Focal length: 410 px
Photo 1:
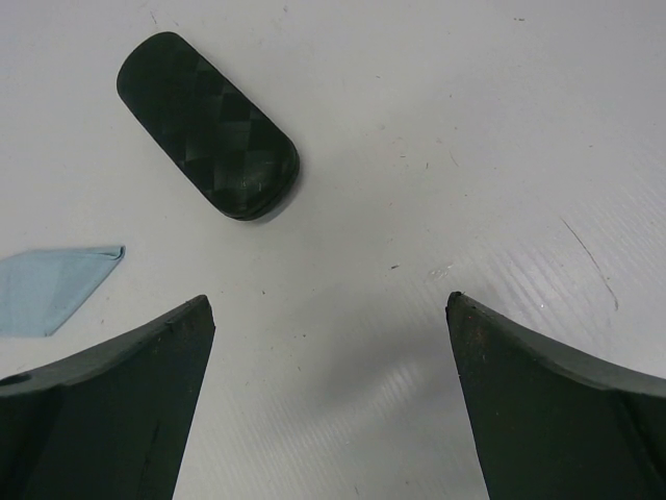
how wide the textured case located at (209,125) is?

5.9 centimetres

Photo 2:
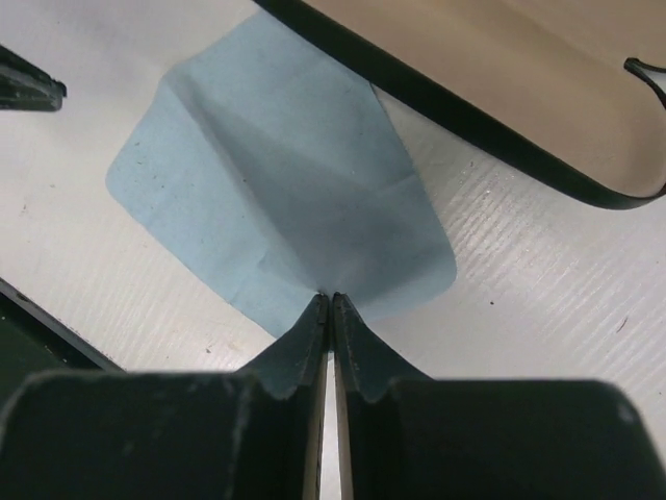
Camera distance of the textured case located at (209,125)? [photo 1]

23.6 centimetres

